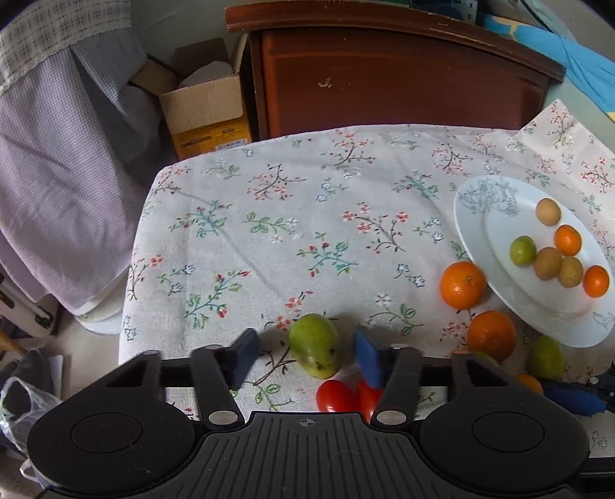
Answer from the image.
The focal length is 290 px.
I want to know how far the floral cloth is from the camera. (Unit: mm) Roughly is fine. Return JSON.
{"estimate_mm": 228}
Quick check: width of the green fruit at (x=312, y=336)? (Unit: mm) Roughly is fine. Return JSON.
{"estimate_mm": 26}
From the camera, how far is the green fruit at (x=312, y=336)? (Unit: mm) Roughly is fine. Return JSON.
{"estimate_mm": 145}
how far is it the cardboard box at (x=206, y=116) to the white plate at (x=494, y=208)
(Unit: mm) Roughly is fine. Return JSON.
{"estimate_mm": 400}
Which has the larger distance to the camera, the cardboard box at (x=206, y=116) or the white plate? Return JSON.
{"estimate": "cardboard box"}
